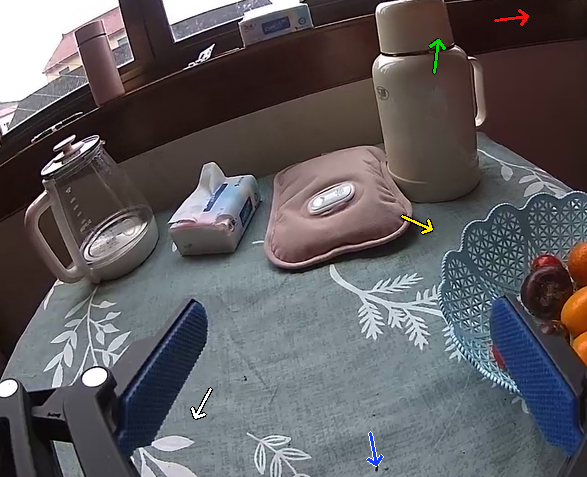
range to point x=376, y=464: 20.2 centimetres
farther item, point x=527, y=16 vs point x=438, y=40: Point x=527, y=16
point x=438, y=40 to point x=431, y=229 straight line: 21.4 centimetres
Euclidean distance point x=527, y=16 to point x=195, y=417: 87.4 centimetres
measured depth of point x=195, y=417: 27.5 centimetres
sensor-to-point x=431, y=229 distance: 37.3 centimetres
